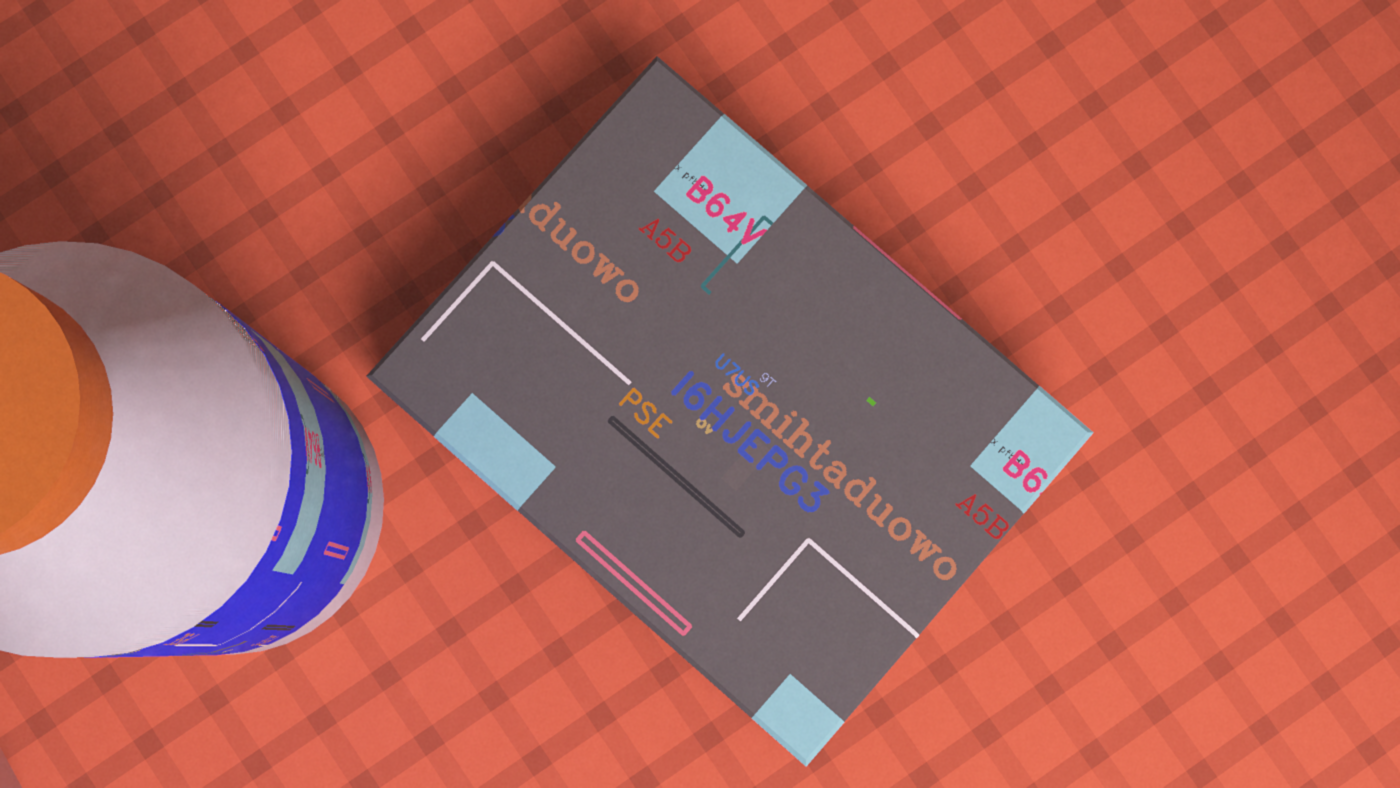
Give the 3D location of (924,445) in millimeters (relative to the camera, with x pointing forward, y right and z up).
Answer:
(340, 36, -8)

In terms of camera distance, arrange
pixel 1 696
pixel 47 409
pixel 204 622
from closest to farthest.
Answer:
pixel 47 409 < pixel 204 622 < pixel 1 696

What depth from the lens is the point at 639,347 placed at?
0.342 metres

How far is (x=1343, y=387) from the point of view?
371 millimetres

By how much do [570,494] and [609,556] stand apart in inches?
0.46

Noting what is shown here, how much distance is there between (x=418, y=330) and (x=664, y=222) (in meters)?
0.043

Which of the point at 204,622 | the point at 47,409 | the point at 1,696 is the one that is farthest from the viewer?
the point at 1,696

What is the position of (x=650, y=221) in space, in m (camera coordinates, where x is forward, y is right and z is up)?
(0.344, -0.008, 0.028)

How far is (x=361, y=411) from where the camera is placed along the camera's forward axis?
36.8 cm

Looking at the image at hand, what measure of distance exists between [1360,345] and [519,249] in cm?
14.7

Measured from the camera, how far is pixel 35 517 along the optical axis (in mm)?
217

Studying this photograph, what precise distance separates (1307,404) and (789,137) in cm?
10.1

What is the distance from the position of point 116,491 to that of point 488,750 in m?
0.138

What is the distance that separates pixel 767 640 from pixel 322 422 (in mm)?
79

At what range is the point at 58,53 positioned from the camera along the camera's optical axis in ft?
1.228

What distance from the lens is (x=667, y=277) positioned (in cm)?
34.3

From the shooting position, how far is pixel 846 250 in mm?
344

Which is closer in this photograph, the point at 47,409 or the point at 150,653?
the point at 47,409

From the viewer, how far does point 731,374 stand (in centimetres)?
34.1

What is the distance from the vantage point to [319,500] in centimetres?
30.0

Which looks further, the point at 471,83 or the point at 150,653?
the point at 471,83

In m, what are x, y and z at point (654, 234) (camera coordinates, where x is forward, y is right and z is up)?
(0.344, -0.007, 0.026)

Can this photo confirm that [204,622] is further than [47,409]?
Yes
